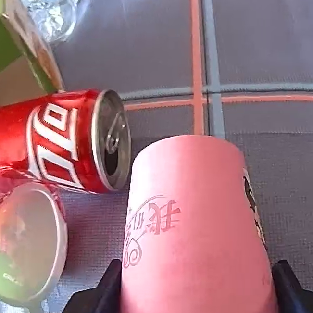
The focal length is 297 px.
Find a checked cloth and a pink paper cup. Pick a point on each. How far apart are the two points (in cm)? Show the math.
Checked cloth: pixel (302, 49), depth ≈ 19.1 cm
Pink paper cup: pixel (196, 256), depth ≈ 9.0 cm
Difference across the image ≈ 14.8 cm
Depth difference = 19.1 - 9.0 = 10.1 cm
Total distance = √(difference across the image² + depth difference²) = √(14.8² + 10.1²) = 17.9 cm
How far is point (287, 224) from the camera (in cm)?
15.3
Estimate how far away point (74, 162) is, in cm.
12.3
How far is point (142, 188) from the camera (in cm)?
11.0
